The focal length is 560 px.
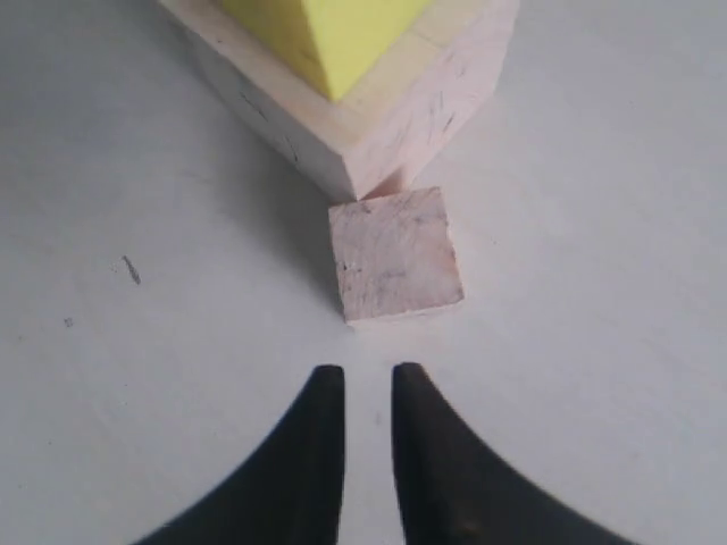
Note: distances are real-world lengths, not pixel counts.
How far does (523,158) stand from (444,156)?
0.101 feet

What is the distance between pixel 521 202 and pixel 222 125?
12.9cm

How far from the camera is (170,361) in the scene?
0.221 metres

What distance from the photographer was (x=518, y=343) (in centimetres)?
20.9

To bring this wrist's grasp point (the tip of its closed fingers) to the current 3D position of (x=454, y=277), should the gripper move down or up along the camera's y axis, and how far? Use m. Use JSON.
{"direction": "up", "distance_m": 0.025}

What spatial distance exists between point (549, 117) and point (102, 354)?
0.202 meters

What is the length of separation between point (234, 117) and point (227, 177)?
0.089ft

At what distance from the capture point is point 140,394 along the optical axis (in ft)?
0.720

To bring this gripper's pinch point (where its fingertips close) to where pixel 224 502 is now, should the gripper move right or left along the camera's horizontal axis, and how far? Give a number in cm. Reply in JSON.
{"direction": "left", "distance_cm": 1.8}

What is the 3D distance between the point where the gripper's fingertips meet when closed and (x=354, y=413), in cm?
9.4

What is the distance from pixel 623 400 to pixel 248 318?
14.2 centimetres

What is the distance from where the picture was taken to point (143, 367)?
0.727 ft

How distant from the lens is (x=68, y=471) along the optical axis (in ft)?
0.708

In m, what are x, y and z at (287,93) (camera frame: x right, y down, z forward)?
(-0.020, -0.043, 0.153)

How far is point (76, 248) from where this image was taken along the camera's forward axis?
23.5 centimetres

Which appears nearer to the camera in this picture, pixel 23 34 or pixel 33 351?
pixel 33 351

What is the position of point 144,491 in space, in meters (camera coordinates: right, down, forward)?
(-0.081, 0.090, 0.211)

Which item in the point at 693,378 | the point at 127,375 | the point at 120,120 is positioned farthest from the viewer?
the point at 120,120

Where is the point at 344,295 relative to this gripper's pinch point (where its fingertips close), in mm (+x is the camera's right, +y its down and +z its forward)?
(-7, -19, 59)

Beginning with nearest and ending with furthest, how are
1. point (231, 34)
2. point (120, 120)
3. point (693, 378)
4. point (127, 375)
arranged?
1. point (231, 34)
2. point (693, 378)
3. point (127, 375)
4. point (120, 120)

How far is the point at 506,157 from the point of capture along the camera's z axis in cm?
22.5

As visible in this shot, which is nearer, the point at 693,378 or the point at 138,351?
the point at 693,378

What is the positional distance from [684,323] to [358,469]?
13.0 centimetres

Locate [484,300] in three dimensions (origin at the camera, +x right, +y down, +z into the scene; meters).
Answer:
(0.047, 0.019, 0.213)

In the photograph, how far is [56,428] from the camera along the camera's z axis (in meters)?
0.220

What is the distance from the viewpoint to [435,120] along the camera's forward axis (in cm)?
19.1
